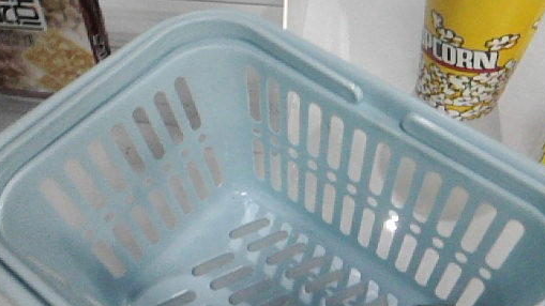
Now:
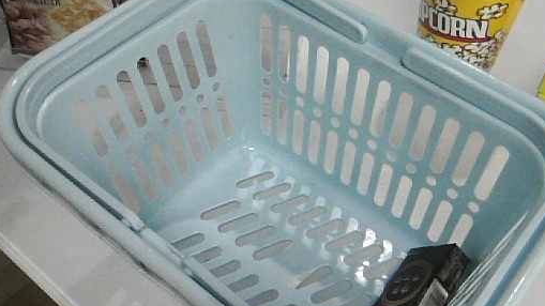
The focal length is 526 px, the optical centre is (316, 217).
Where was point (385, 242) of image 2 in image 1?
[390, 296]
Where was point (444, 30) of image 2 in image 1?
[450, 61]
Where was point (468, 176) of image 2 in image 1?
[478, 243]
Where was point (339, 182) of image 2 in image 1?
[339, 232]
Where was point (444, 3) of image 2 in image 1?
[449, 34]
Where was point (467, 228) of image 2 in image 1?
[478, 292]
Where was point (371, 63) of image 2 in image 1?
[367, 125]
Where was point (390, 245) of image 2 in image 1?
[395, 300]
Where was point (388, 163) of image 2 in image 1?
[390, 220]
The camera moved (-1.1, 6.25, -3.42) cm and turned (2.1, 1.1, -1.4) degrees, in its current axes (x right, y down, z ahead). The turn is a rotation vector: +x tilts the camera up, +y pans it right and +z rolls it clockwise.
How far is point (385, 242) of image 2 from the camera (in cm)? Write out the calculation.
Match in image 1: (390, 296)
Lens distortion: small
With the camera's turn undone = (390, 296) rotated by (-2.1, -1.1, 1.4) degrees = (378, 317)
Disparity in y = 317 − 242 = 75 px
Pixels from centre = 317 − 217 = 100 px
Depth = (focal length × move down − pixels from centre × move ahead) ÷ disparity = (526 × 6.25 − 100 × (-3.42)) ÷ 75 = (3287.5 − (-342)) ÷ 75 = 3629.5 ÷ 75 = 48.4 cm
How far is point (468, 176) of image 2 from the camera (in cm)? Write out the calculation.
Match in image 1: (478, 243)
Lens distortion: small
With the camera's turn undone = (478, 243) rotated by (-2.1, -1.1, 1.4) degrees = (467, 266)
Disparity in y = 266 − 176 = 90 px
Pixels from centre = 266 − 217 = 49 px
Depth = (focal length × move down − pixels from centre × move ahead) ÷ disparity = (526 × 6.25 − 49 × (-3.42)) ÷ 90 = (3287.5 − (-167.58)) ÷ 90 = 3455.08 ÷ 90 = 38.4 cm
